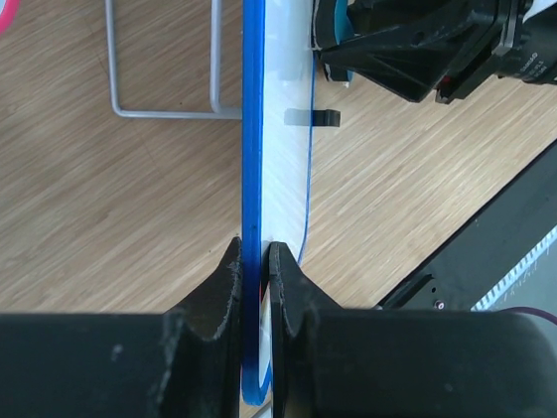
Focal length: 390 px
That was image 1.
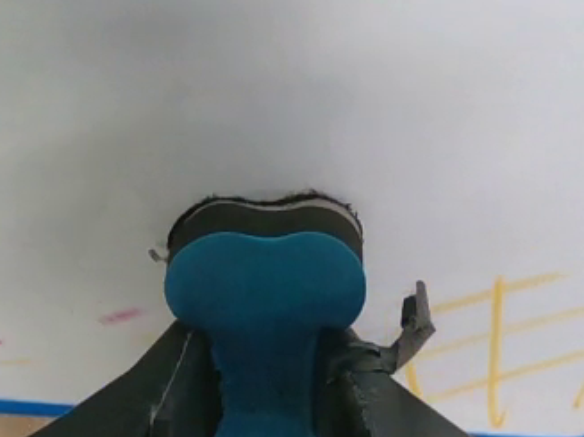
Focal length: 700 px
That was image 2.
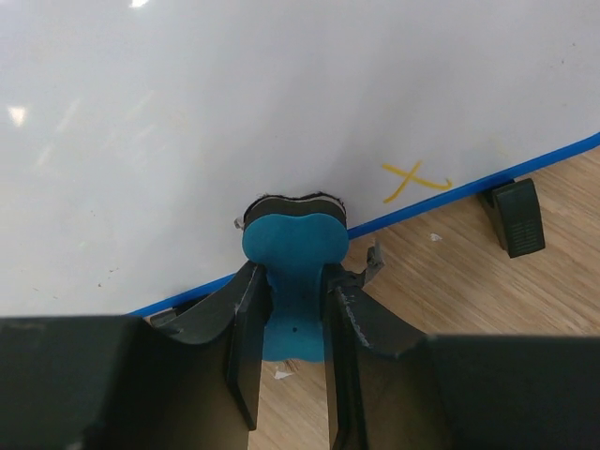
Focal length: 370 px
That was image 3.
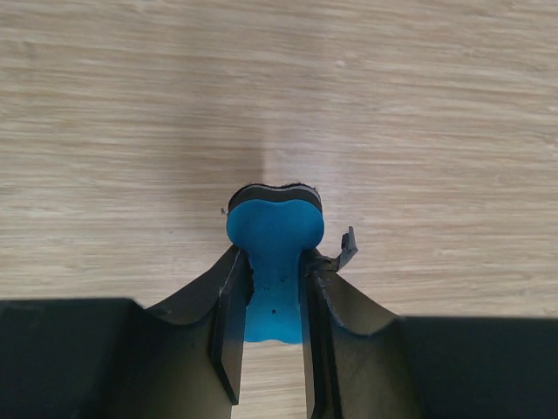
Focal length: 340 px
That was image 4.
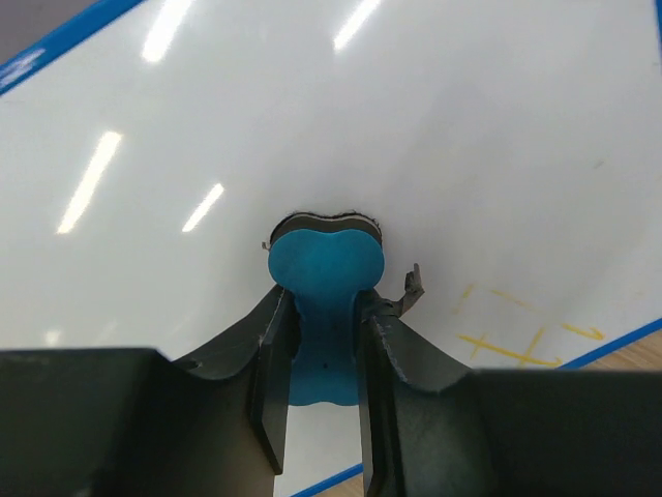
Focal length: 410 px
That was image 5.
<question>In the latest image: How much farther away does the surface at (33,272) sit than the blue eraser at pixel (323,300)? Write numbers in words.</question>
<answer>Two centimetres</answer>
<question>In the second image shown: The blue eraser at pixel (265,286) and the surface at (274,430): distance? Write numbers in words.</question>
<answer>Three centimetres</answer>
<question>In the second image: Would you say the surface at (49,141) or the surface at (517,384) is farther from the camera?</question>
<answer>The surface at (517,384)</answer>
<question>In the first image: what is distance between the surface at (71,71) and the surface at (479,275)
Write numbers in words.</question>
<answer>Forty-eight centimetres</answer>
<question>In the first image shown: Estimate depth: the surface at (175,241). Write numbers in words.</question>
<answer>Thirty-one centimetres</answer>
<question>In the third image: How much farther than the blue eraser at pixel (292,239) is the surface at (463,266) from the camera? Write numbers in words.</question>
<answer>Four centimetres</answer>
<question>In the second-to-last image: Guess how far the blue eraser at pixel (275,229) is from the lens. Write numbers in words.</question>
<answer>Twelve centimetres</answer>
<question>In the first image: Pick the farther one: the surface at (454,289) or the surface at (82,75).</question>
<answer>The surface at (454,289)</answer>
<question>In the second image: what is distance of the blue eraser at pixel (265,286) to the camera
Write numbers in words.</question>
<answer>Twelve centimetres</answer>
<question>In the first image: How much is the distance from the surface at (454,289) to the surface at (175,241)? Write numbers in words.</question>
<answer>Thirty-four centimetres</answer>
